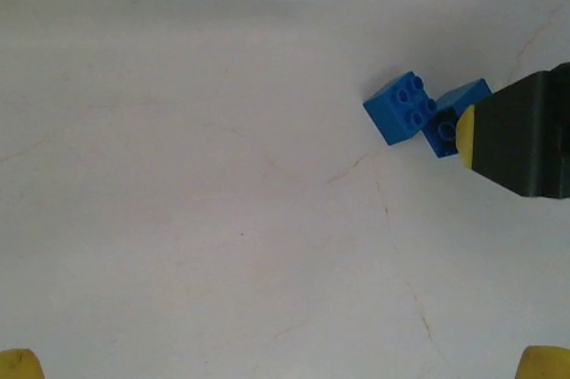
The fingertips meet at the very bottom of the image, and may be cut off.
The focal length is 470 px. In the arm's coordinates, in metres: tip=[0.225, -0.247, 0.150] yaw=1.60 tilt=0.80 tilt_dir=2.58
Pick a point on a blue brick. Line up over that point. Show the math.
Blue brick: pixel (402, 108)
Going straight down, the gripper lands at: (128, 327)
Offset right in the picture ≈ 0.149 m
Offset up in the picture ≈ 0.120 m
Picture right, in the arm's axes = (cos(yaw), sin(yaw)) = (cos(1.60), sin(1.60)) = (-0.029, 1.000)
Picture up, in the arm's axes = (-sin(yaw), cos(yaw)) = (-1.000, -0.029)
Move = offset right · picture right + offset up · picture up = 0.149 · (-0.029, 1.000) + 0.120 · (-1.000, -0.029) = (-0.124, 0.146) m
New position = tip + move = (0.225, -0.247) + (-0.124, 0.146) = (0.101, -0.101) m
Distance to move = √((-0.124)² + 0.146²) = 0.192 m
Lined up to begin with (within 0.02 m)? 0.192 ≥ 0.02, so no
